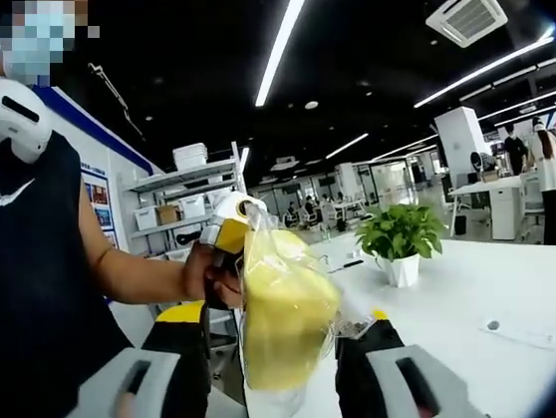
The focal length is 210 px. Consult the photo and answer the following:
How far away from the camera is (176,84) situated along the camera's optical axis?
199.6cm

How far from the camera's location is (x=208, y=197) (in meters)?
2.280

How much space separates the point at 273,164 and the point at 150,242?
381.2cm

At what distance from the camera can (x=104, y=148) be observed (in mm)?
1734

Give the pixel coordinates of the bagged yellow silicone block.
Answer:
(284, 310)

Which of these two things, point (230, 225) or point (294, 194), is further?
point (294, 194)

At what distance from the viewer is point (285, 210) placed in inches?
229.55

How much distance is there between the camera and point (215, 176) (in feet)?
9.271

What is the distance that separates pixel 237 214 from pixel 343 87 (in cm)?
334.1

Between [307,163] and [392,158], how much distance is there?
2.451 m

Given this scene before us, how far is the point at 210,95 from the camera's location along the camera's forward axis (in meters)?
2.454

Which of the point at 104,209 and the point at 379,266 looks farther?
the point at 104,209

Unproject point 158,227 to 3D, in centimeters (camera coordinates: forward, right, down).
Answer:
(208.6, -133.6, 21.1)

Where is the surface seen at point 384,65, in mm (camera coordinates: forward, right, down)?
(2160, 1503, -2016)

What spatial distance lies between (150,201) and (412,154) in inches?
248.73

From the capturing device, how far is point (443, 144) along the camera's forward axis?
3.944 m

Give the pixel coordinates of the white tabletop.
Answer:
(470, 304)

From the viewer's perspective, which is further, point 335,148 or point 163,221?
point 335,148

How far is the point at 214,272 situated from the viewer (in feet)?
0.805
